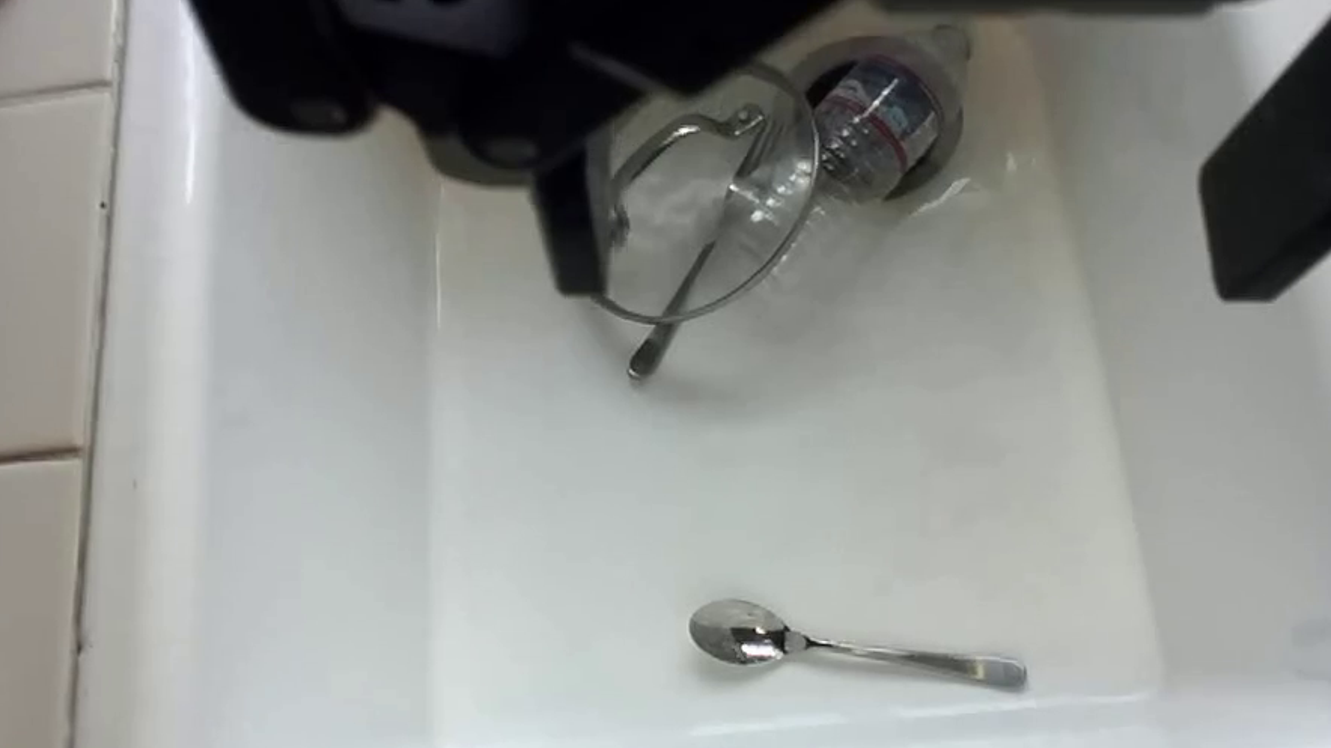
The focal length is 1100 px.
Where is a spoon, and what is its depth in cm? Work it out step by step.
Position in the image: (852, 650)
Edge pixels: (690, 623), (1023, 689)
Apparent size = sqrt((1023 - 690)^2 + (689 - 623)^2) = 339 px
Physical size ≈ 9.4 cm
Distance from the camera = focal length * physical size / apparent size = 1100 * 9.4 / 339 = 30.5 cm
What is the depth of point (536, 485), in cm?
34.4
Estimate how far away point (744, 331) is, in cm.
34.6
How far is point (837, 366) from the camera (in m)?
0.338
